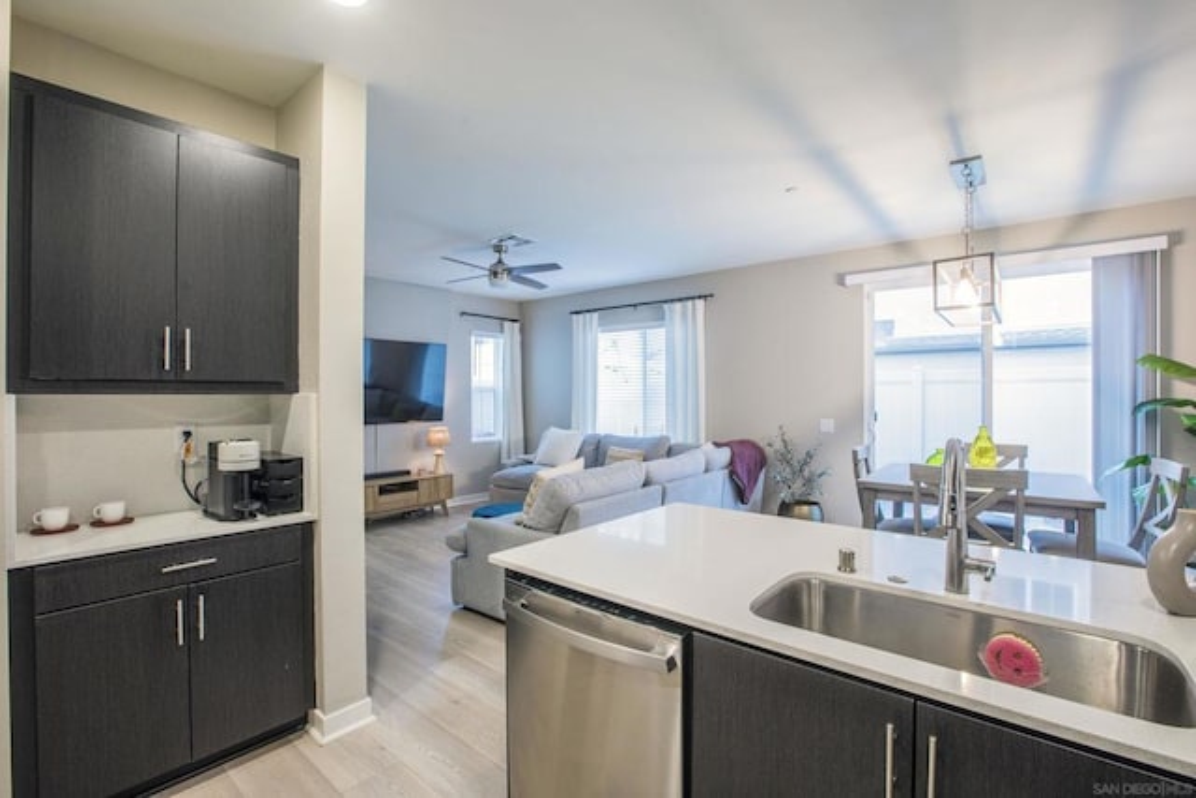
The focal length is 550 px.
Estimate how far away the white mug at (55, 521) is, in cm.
194.7
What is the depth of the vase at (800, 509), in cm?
491.8
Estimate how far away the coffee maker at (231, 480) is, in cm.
217.8
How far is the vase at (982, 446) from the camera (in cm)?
319.5
